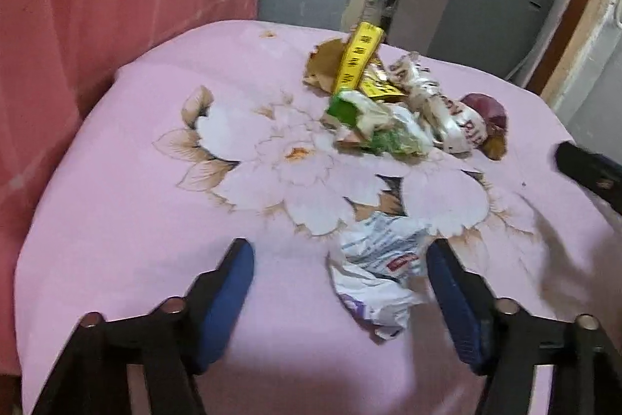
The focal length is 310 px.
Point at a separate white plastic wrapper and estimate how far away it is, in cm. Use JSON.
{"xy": [373, 261], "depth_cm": 11.8}
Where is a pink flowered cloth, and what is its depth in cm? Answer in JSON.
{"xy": [206, 144], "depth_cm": 15.1}
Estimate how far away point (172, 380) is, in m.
0.046
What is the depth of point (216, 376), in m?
0.081
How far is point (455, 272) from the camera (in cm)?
9.0
